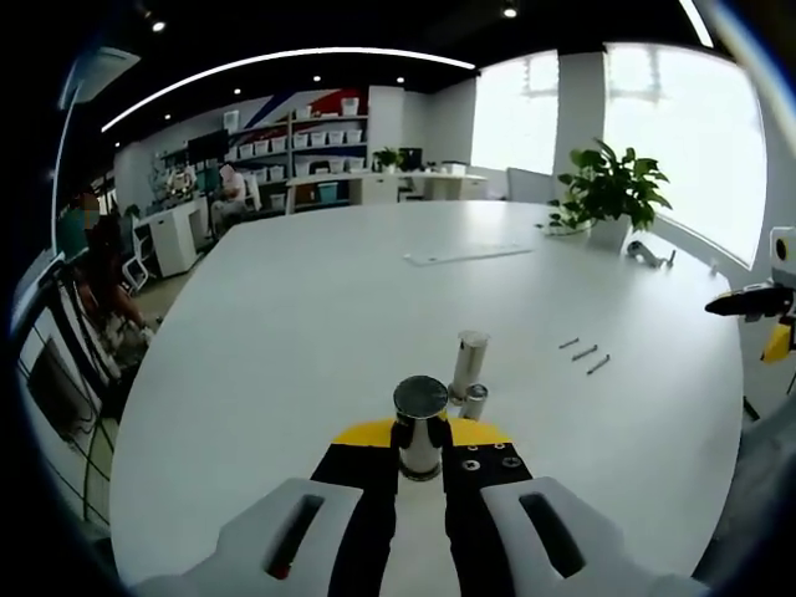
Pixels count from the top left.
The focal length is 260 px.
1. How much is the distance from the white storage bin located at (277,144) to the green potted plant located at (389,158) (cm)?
253.3
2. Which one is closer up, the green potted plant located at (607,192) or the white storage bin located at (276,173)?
green potted plant
